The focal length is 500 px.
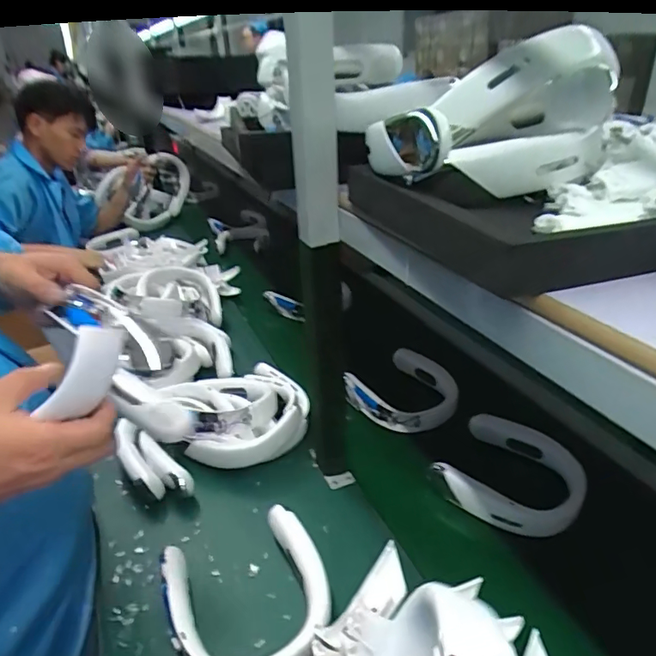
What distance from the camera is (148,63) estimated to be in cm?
153.5

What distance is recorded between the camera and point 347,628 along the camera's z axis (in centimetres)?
53.7

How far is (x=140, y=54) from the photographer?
1.590 metres

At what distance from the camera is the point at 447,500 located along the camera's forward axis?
30.67 inches

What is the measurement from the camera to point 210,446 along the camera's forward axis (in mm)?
827

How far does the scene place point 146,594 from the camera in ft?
2.125

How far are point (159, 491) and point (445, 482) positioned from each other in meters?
0.445

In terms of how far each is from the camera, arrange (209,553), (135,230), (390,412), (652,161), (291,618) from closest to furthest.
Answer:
(652,161) → (291,618) → (209,553) → (390,412) → (135,230)

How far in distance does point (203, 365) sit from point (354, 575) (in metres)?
0.558

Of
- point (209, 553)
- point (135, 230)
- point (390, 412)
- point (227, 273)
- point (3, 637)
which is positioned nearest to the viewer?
point (3, 637)

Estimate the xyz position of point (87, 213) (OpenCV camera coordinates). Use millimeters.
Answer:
(-854, -406, 1767)

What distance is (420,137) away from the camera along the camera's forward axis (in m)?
0.422

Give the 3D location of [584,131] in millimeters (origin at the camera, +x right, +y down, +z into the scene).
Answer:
(232, -177, 450)

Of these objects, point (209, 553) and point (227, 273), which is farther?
point (227, 273)

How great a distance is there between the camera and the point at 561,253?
0.335 meters

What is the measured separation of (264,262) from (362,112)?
91.2 cm

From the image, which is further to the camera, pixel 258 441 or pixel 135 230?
pixel 135 230

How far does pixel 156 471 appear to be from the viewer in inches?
30.65

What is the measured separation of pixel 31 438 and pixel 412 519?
2.091 feet

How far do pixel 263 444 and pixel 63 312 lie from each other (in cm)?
39.4

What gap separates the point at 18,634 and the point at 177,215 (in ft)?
5.488

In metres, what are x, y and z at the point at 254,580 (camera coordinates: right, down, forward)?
(-0.098, 0.336, 0.662)

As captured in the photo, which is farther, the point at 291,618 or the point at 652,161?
the point at 291,618
